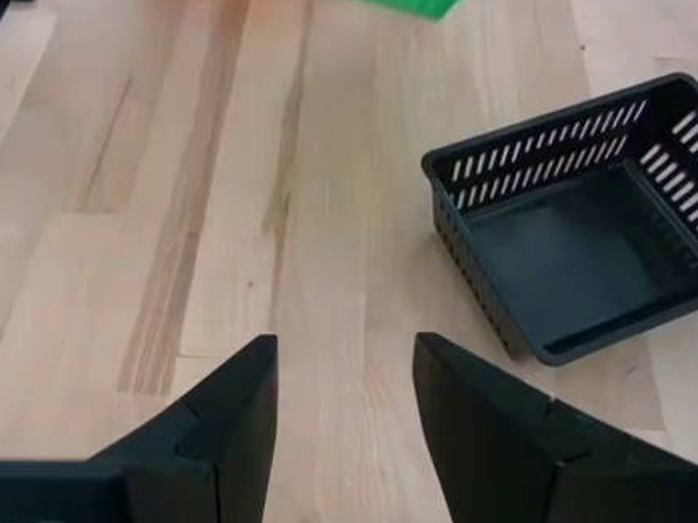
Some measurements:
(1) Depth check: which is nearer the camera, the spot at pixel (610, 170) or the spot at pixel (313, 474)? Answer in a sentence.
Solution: The spot at pixel (313, 474) is the nearer one.
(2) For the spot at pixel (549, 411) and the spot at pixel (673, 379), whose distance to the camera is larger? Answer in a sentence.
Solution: The spot at pixel (673, 379) sits farther back.
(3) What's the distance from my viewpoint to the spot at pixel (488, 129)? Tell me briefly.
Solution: Looks like 32.7 cm.
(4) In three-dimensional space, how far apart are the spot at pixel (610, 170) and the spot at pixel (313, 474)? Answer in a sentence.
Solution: My estimate is 23.6 cm.
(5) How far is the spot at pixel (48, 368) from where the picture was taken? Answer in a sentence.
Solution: It's about 24.1 cm away.
